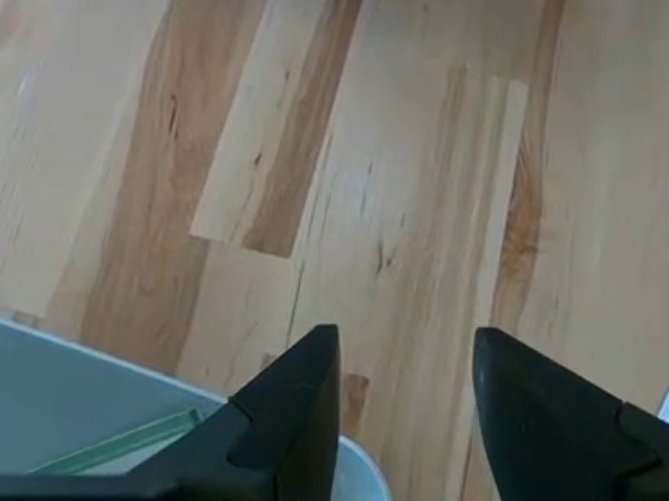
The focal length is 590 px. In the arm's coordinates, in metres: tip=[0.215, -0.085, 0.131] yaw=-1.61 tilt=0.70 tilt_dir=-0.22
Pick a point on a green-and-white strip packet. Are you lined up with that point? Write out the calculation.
Green-and-white strip packet: pixel (111, 458)
Spot straight below the gripper: (340, 416)
Error right in the image ≈ -0.086 m
Error up in the image ≈ -0.016 m
Image right, in the arm's axes = (cos(yaw), sin(yaw)) = (cos(-1.61), sin(-1.61)) = (-0.039, -0.999)
Image up, in the arm's axes = (-sin(yaw), cos(yaw)) = (0.999, -0.039)
Move = error right · image right + error up · image up = -0.086 · (-0.039, -0.999) + (-0.016) · (0.999, -0.039) = (-0.013, 0.087) m
Target = tip + move = (0.215, -0.085) + (-0.013, 0.087) = (0.202, 0.002) m
Length of the move = √((-0.013)² + 0.087²) = 0.088 m
Lined up (within 0.02 m)? 0.088 ≥ 0.02, so no
